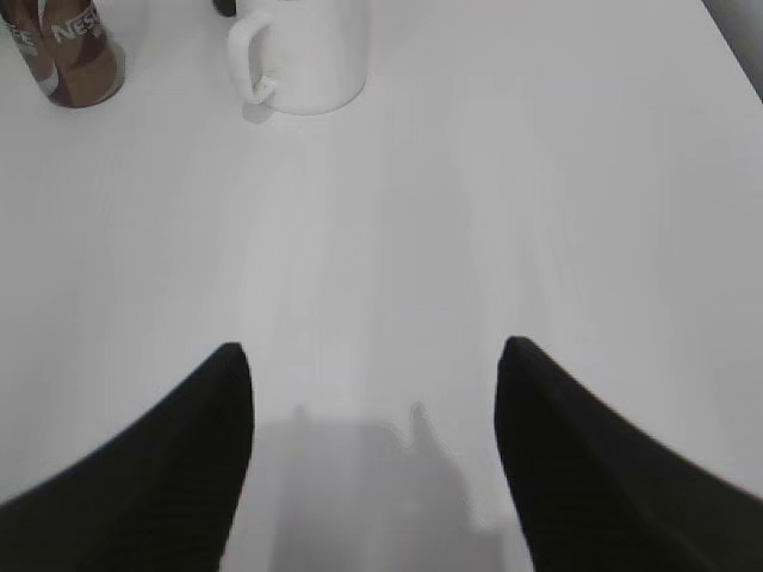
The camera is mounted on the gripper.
### how do i move the hand so it points straight at the white mug seen at (304, 54), left/right and up/down
4.0 centimetres left and 4.1 centimetres up

### how far do the fingers have to go forward to get to the white mug seen at (304, 54)
roughly 28.4 centimetres

